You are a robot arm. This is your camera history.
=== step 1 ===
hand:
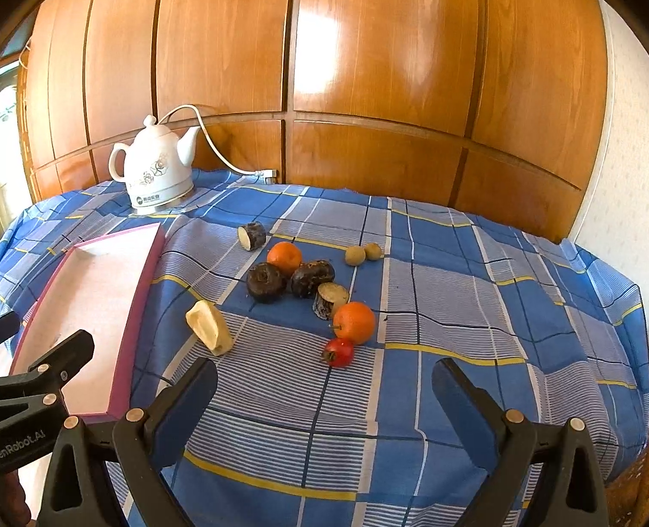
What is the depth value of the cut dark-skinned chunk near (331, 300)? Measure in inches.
The depth is 10.0 inches.

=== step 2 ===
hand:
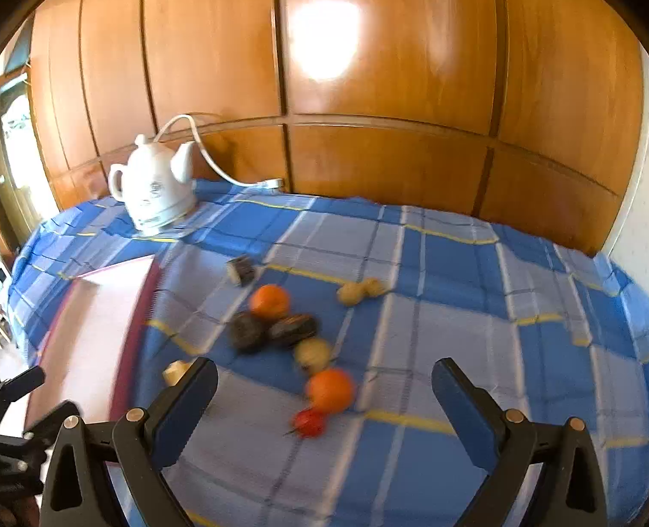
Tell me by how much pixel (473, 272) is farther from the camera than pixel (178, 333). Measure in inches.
Close to 3.1 inches.

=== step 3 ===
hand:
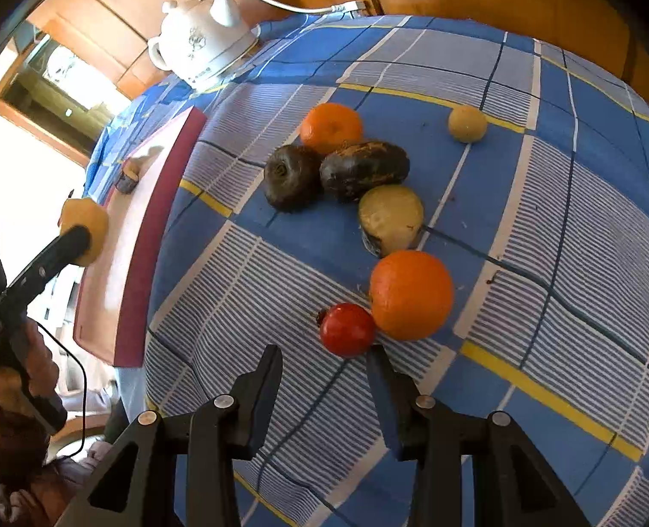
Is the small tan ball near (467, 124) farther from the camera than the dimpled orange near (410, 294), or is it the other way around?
The small tan ball, I'd say.

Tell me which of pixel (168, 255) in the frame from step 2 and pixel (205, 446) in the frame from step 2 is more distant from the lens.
Farther: pixel (168, 255) in the frame from step 2

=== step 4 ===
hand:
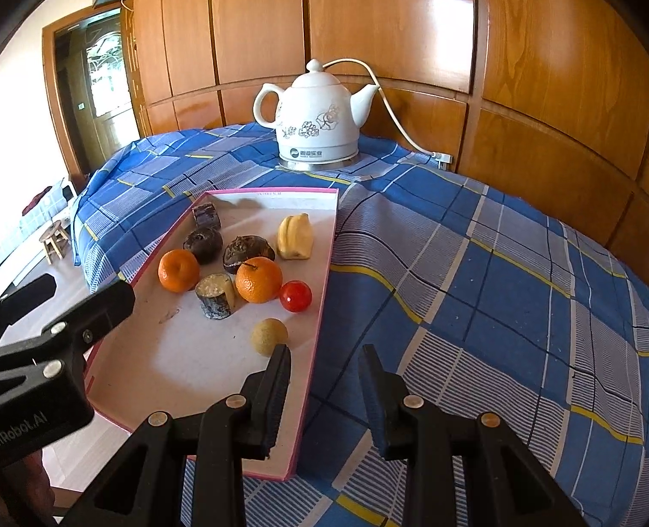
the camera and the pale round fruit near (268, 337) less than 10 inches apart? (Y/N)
Y.

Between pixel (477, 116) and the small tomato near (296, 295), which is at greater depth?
Pixel (477, 116) sits farther back.

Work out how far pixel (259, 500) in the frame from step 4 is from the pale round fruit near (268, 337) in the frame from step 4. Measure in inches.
About 4.6 inches apart.

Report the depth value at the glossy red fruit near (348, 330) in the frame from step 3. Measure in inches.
4.4 inches, roughly.

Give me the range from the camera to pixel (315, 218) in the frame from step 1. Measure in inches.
Depth: 17.2 inches.

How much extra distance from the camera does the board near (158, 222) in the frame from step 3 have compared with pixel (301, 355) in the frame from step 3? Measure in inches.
2.9 inches more distance.

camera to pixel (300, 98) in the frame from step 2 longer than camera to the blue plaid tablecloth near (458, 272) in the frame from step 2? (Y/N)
Y.

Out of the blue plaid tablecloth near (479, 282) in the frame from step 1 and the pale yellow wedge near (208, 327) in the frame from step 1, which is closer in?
That would be the pale yellow wedge.

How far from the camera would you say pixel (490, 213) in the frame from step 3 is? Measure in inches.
That's 5.0 inches.

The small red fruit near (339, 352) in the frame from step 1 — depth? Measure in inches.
8.2 inches.

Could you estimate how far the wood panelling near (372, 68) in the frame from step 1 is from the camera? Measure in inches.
It's about 16.2 inches away.

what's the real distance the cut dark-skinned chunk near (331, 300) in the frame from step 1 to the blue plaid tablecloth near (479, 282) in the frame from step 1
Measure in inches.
Straight line: 9.1 inches.

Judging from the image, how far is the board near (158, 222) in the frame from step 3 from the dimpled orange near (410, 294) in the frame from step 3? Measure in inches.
Somewhere around 9.0 inches.

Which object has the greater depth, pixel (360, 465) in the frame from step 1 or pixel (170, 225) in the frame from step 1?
The farther one is pixel (170, 225) in the frame from step 1.

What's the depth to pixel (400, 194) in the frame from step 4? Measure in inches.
Somewhere near 14.1 inches.

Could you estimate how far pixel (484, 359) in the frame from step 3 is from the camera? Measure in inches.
Depth: 4.0 inches.

